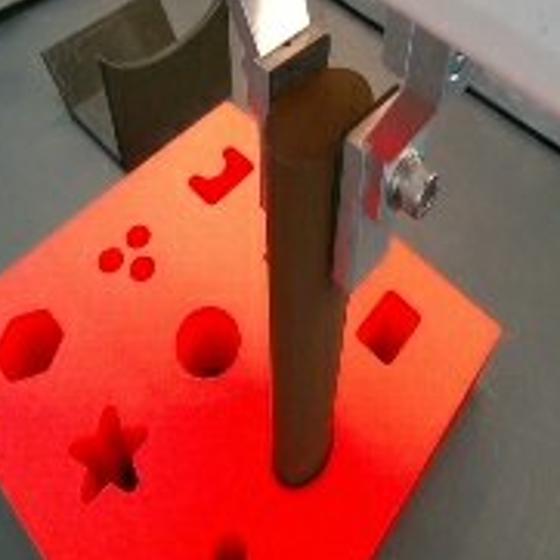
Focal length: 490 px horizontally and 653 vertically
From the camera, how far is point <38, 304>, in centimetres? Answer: Looks like 26.7 centimetres.
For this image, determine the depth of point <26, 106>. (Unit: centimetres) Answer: It's 43.9 centimetres away.
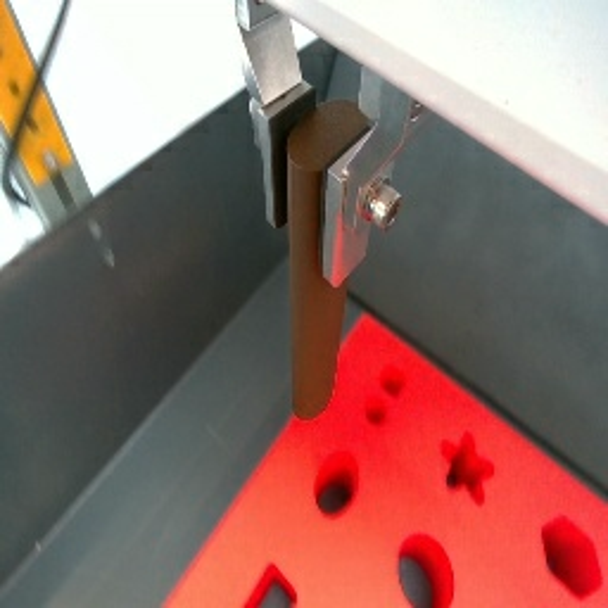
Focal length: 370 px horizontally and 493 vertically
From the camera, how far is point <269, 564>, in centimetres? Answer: Looks like 23.1 centimetres.
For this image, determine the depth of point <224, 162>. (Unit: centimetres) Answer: It's 32.6 centimetres away.
